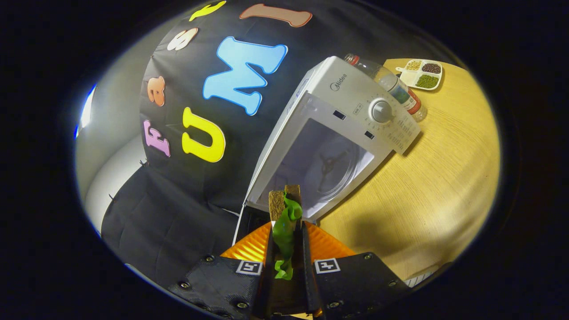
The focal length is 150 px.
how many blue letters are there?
One

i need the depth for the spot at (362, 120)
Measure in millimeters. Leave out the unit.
188

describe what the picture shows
A fisheye view over a gripper's jaws of a kitchen-type scene with a white appliance on a wooden surface, bottles and a sectioned tray behind it, and colorful letters on dark fabric to the left.

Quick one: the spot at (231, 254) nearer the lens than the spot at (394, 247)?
yes

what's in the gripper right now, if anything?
A green, leafy-looking item

